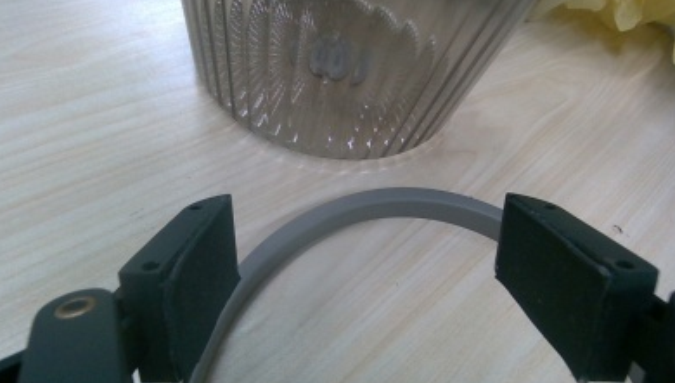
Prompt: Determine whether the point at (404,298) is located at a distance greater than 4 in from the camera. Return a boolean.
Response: True

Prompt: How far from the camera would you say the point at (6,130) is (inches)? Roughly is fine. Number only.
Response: 7

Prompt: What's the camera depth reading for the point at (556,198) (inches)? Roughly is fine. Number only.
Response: 9

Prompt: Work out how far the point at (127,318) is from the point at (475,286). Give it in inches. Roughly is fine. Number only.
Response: 6

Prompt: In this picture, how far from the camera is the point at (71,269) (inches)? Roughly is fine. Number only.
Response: 6

